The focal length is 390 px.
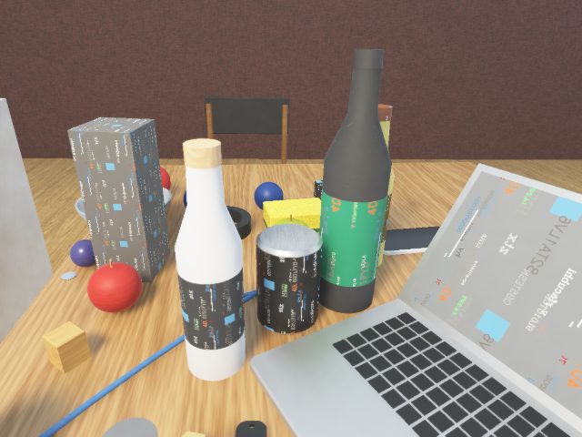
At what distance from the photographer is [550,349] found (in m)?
0.370

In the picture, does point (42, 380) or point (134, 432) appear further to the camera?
point (42, 380)

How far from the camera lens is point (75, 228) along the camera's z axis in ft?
8.124

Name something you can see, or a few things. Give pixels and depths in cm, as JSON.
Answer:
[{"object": "box", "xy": [122, 192], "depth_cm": 48.2}, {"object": "can", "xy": [288, 278], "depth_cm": 41.5}, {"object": "ball", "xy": [267, 193], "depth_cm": 72.8}, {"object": "bottle", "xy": [210, 269], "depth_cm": 33.5}]

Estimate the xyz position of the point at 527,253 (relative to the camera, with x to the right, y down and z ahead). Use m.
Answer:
(0.248, 0.037, 0.411)

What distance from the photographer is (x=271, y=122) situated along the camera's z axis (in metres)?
2.017

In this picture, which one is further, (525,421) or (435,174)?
(435,174)

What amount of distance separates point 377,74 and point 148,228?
0.340 meters

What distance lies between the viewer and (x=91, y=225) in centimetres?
50.4

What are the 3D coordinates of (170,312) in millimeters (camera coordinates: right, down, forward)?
(-148, 115, 482)

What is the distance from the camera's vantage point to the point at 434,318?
460 millimetres

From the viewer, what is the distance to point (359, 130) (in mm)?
410

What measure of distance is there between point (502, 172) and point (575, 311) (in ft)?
0.557

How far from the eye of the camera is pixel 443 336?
0.440 metres

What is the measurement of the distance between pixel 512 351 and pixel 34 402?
1.507ft

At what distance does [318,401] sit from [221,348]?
0.335 ft

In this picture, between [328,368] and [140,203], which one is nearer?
[328,368]

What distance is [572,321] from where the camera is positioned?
1.197 feet
